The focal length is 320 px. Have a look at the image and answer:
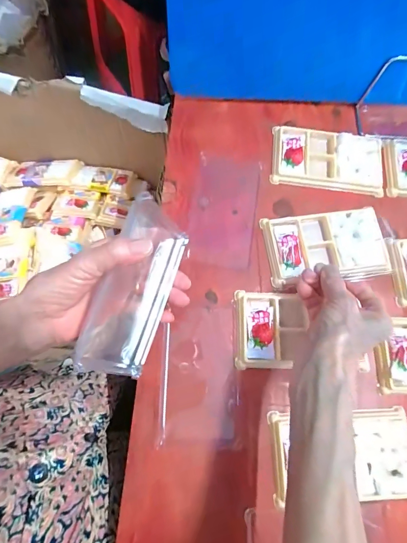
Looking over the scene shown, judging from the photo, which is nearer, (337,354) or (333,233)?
(337,354)

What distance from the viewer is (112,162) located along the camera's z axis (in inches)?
25.95

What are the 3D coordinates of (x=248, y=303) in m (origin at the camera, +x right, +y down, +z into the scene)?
(0.048, 0.034, 0.343)

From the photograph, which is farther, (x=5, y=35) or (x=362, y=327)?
(x=5, y=35)

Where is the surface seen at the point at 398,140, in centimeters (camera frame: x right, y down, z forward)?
(24.9, -16.7, 41.2)

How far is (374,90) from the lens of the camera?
40.7cm

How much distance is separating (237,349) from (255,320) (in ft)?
0.117

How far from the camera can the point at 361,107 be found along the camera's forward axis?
429 millimetres

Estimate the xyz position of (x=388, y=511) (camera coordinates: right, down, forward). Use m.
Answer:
(0.178, 0.230, 0.310)

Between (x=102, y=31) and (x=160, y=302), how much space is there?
1078mm

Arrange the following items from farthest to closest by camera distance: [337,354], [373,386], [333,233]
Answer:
1. [333,233]
2. [373,386]
3. [337,354]

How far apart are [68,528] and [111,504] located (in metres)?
0.047

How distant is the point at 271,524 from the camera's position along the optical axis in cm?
28.9

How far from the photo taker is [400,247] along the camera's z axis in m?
0.371

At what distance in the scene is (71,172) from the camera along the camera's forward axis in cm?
64.2

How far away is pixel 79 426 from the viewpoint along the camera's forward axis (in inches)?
13.87

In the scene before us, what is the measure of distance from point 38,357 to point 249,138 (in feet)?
1.206

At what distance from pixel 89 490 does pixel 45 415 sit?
0.281 feet

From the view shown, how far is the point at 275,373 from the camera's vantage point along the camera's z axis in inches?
13.04

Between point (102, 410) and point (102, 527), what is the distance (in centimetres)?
11.3

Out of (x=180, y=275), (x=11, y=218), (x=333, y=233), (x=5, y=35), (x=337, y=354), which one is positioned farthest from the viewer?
(x=5, y=35)

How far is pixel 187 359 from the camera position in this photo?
335 mm

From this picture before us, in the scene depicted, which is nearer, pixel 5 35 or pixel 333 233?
pixel 333 233
